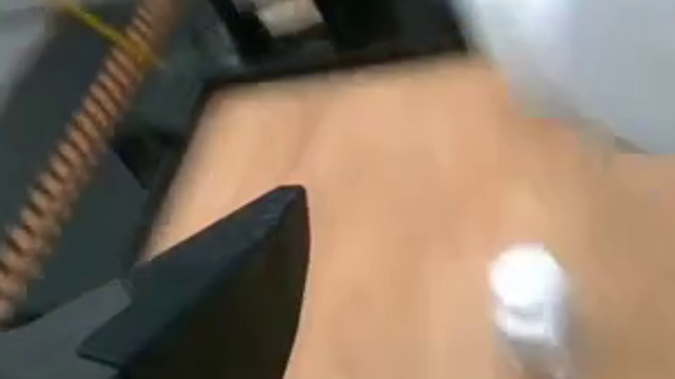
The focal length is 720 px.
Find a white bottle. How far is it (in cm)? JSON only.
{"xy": [529, 277], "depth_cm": 40.7}
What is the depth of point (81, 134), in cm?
223.0
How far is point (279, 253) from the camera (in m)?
0.096
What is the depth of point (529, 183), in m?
0.566
